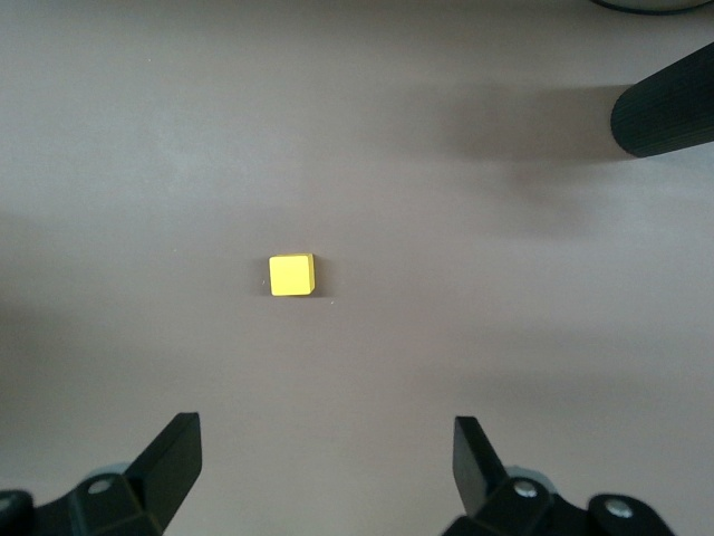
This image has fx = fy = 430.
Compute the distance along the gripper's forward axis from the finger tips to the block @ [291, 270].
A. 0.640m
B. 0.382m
B.

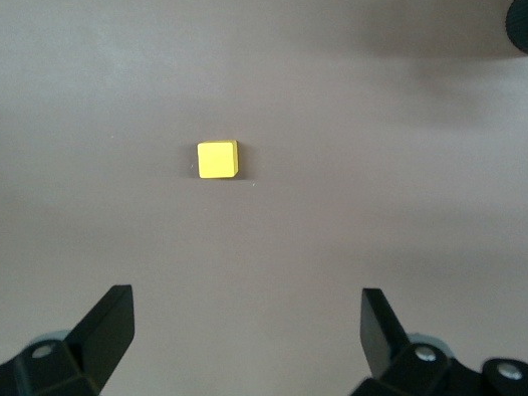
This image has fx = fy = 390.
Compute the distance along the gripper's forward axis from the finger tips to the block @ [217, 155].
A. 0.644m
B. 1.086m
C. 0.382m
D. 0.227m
C.

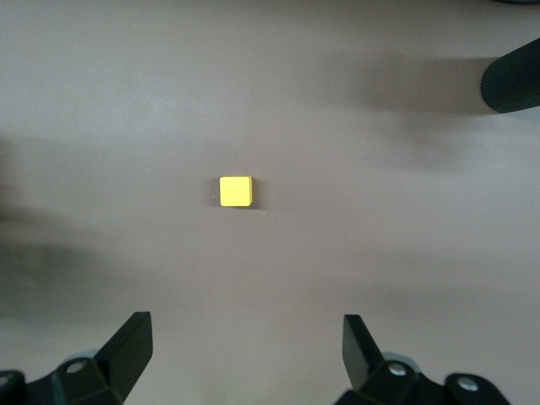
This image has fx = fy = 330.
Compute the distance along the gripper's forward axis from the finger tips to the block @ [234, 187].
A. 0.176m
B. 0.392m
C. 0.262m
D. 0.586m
B.

